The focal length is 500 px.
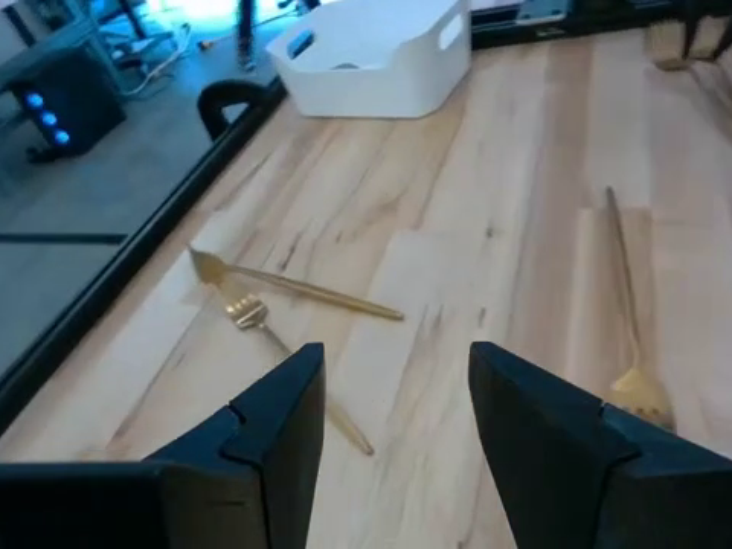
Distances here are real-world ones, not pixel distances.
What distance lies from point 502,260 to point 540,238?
0.032 meters

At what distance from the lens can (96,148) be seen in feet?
9.930

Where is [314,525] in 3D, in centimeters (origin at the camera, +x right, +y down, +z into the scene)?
(-2.6, 12.5, 24.4)

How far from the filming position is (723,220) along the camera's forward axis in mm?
313

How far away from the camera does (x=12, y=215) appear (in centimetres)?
266.9

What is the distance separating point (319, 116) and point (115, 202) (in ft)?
7.285

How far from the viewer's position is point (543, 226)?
351mm

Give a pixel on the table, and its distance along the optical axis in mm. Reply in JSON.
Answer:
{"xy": [397, 380], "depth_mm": 292}

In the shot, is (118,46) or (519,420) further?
(118,46)

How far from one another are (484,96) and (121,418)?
435 millimetres

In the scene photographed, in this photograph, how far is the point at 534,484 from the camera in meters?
0.077

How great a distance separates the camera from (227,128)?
1.862 feet

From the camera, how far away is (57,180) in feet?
9.322

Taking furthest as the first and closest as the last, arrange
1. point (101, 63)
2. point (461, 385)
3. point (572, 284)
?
point (101, 63)
point (572, 284)
point (461, 385)

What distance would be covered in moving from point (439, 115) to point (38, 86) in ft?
10.198

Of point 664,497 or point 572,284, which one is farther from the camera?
point 572,284

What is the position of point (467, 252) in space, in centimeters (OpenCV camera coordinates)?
(7.2, -1.6, 35.3)

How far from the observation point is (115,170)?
271.9cm
